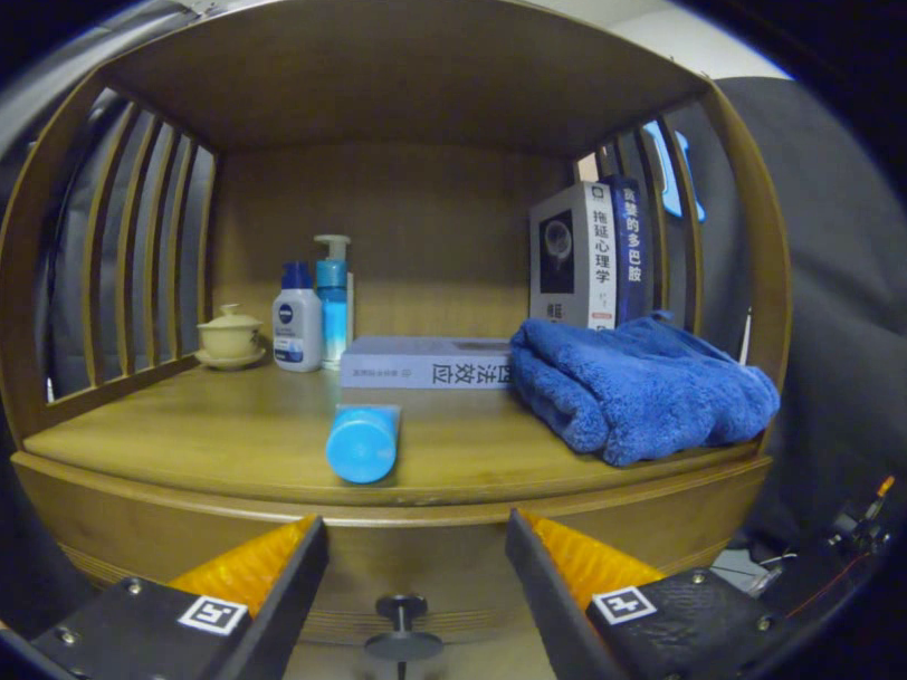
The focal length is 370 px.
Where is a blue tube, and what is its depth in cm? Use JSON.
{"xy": [364, 442], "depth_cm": 15.8}
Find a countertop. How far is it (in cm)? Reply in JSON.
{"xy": [228, 441], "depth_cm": 20.4}
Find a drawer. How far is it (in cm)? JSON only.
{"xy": [407, 581], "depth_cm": 15.0}
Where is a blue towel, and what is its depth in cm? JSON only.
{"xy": [641, 391], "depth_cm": 16.8}
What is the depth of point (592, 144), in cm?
36.3
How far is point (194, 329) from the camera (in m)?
0.43
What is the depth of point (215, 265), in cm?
44.7
